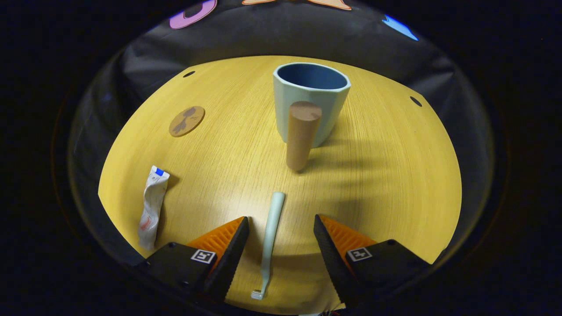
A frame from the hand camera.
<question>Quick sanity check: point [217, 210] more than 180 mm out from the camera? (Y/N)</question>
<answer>N</answer>
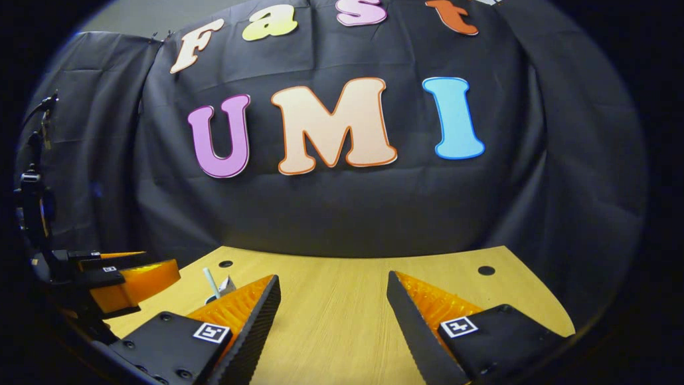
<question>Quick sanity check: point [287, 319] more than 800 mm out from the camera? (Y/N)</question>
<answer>N</answer>
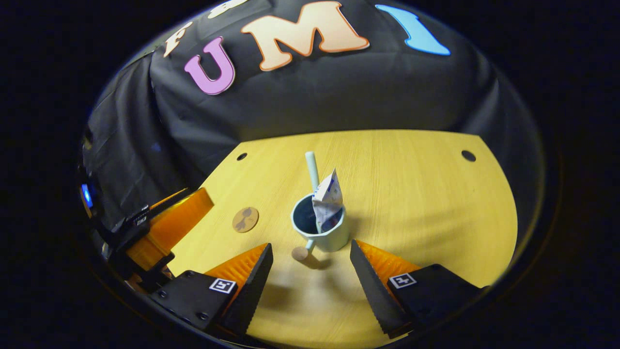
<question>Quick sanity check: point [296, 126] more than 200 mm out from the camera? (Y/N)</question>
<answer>Y</answer>
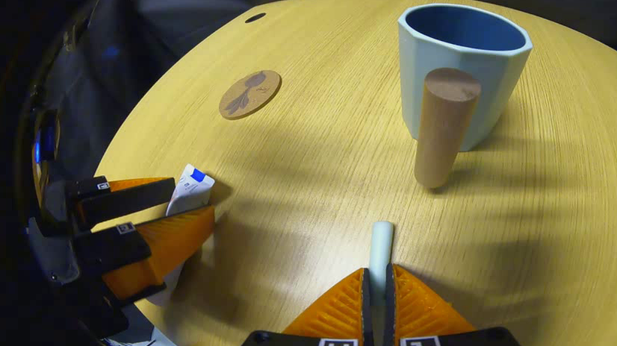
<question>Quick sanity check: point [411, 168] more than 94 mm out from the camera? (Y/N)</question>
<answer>Y</answer>
